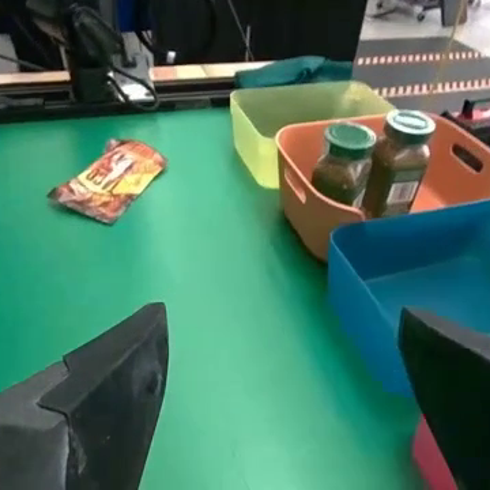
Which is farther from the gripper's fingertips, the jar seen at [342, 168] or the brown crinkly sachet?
the brown crinkly sachet
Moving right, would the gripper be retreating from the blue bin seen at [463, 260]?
no
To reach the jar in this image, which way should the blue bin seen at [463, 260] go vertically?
up
